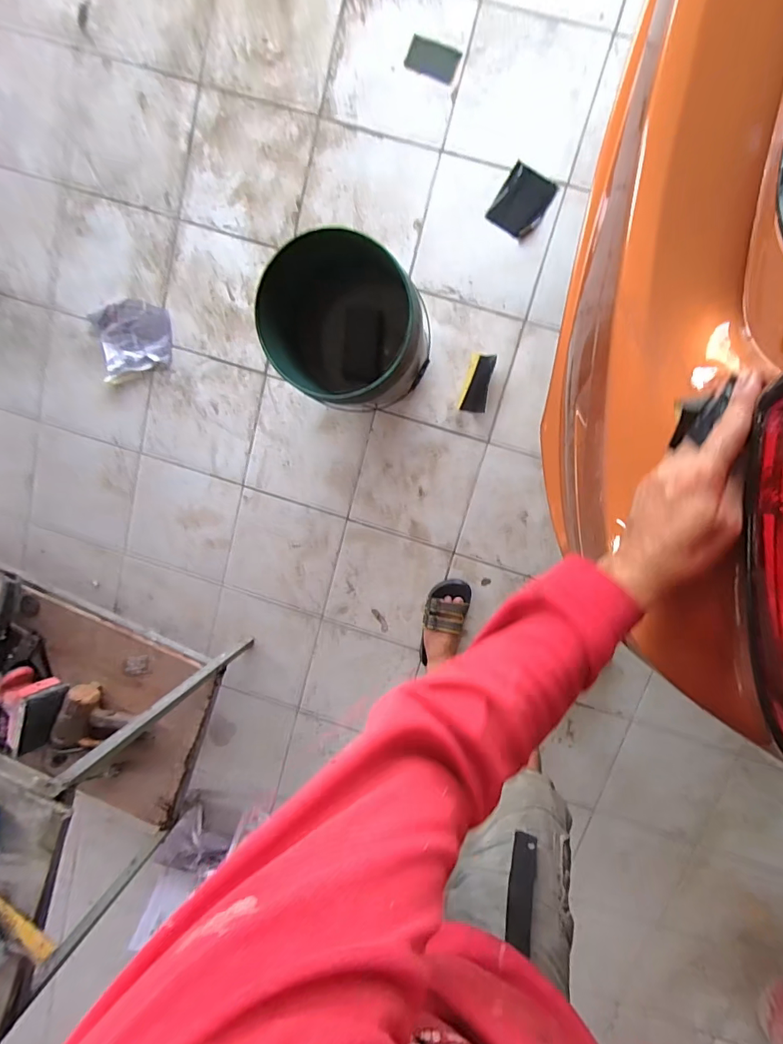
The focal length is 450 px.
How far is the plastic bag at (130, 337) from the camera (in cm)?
115.5
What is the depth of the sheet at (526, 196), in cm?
101.9
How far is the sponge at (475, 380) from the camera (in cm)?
109.9
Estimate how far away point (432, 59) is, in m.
0.99
